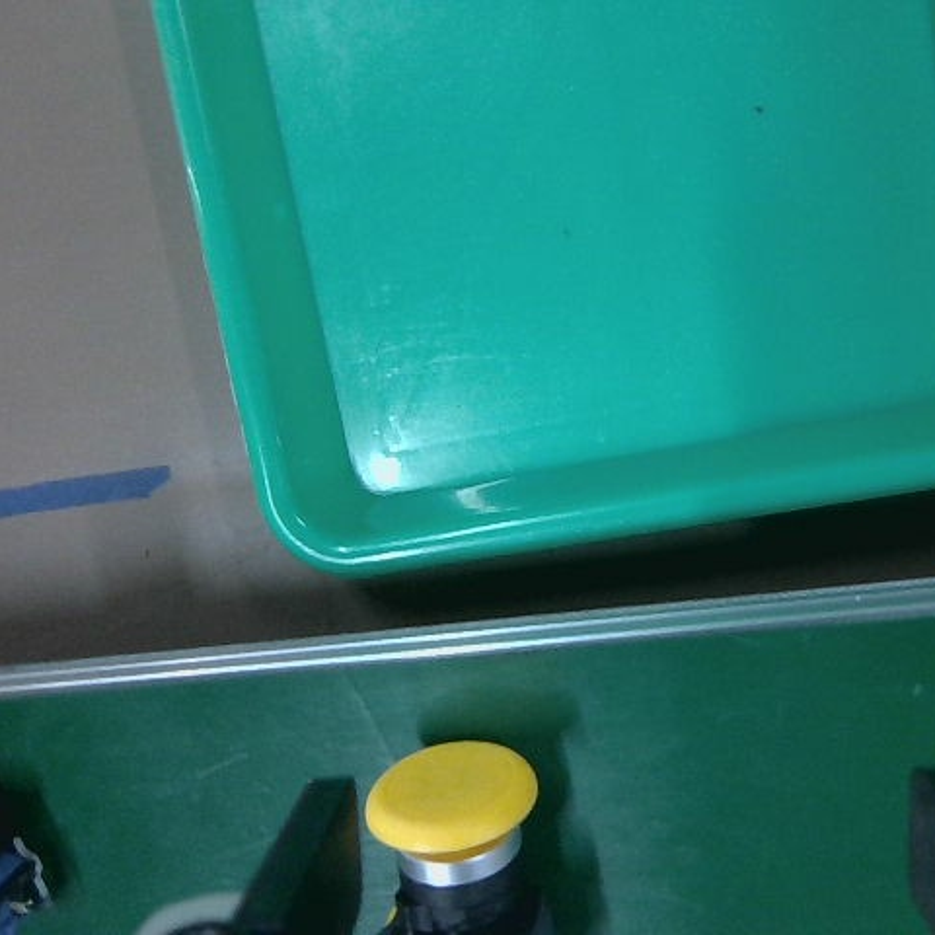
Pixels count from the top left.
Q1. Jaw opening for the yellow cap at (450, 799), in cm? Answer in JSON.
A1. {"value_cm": 3.9}

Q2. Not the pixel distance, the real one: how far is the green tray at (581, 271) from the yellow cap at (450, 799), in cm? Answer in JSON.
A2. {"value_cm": 15.2}

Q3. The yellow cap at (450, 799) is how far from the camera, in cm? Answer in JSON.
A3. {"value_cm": 21.0}

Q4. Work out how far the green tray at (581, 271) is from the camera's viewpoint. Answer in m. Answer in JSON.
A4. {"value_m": 0.271}

